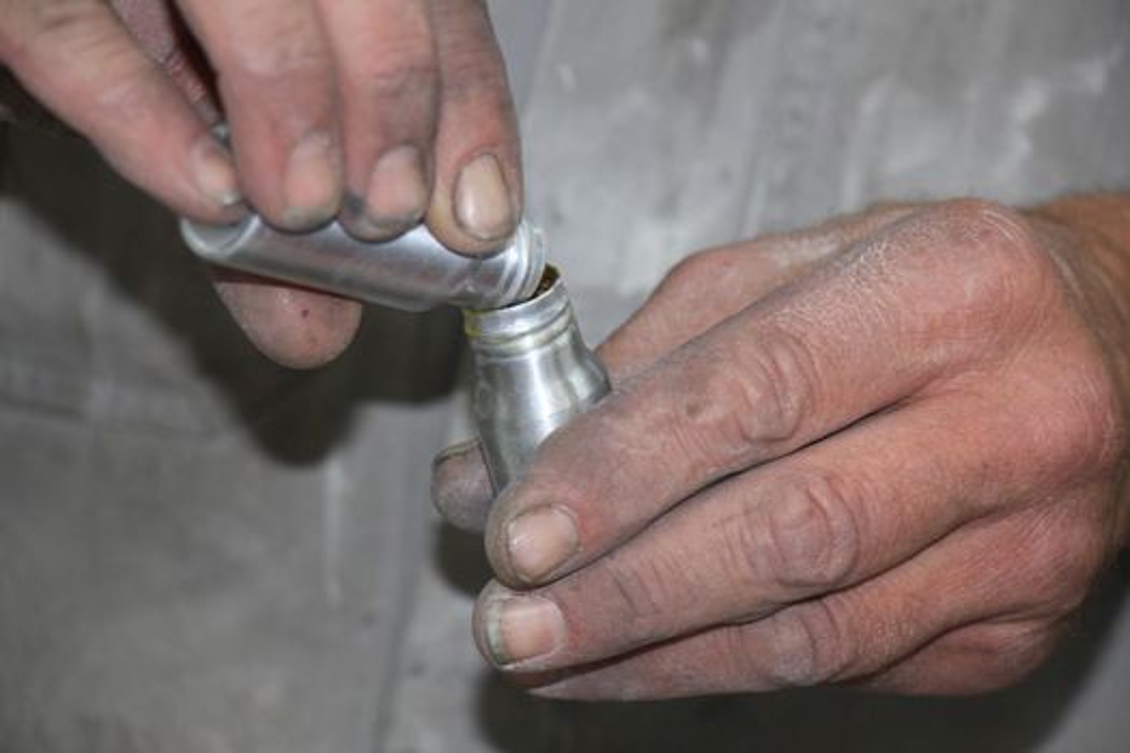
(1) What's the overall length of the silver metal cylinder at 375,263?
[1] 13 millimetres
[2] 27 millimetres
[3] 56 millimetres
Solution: 3
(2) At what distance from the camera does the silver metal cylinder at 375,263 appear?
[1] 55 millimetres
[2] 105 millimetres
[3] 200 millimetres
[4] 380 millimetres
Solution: 4
